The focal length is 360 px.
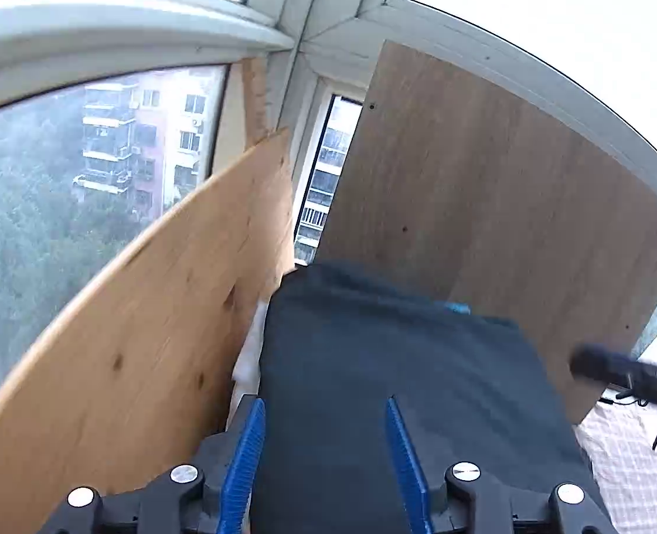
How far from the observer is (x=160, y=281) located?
0.573ft

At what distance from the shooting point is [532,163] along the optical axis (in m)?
0.339

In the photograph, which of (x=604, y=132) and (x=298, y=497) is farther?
(x=604, y=132)

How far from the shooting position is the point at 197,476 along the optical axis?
71 mm

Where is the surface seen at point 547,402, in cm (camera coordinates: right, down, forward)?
(17.9, 10.5, 23.9)

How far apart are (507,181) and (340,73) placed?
21.2cm

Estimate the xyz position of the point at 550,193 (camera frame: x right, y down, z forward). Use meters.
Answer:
(0.251, -0.090, 0.350)

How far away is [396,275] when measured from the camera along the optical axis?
41.0 cm

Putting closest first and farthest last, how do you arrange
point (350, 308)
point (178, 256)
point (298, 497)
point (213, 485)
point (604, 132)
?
point (213, 485) < point (298, 497) < point (178, 256) < point (350, 308) < point (604, 132)

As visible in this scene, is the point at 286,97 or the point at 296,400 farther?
the point at 286,97

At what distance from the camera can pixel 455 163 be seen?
35.0cm

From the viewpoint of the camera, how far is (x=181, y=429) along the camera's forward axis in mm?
211

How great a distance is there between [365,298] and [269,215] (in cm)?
15.9

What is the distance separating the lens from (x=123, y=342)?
0.145 metres

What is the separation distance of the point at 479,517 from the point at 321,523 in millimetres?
117

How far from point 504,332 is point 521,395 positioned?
7.2 cm

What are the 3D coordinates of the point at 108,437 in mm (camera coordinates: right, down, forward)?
(-102, 76, 130)

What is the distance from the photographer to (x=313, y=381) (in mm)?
206

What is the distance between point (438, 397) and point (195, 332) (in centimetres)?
16.6

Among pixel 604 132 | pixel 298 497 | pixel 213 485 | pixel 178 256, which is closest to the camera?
pixel 213 485

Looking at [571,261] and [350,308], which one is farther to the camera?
[571,261]

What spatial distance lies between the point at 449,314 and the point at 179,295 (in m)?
0.207

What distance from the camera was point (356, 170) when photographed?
363 millimetres
